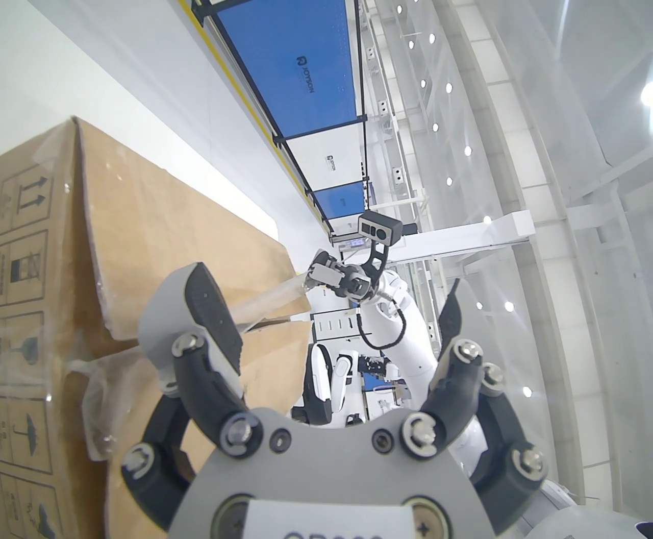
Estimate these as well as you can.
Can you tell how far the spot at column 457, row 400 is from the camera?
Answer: 6.6cm
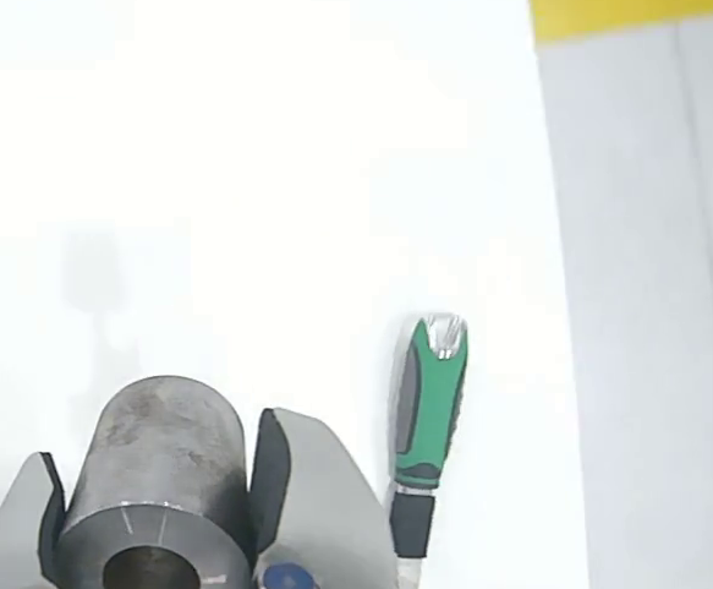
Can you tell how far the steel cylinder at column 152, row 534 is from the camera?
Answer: 8.9cm
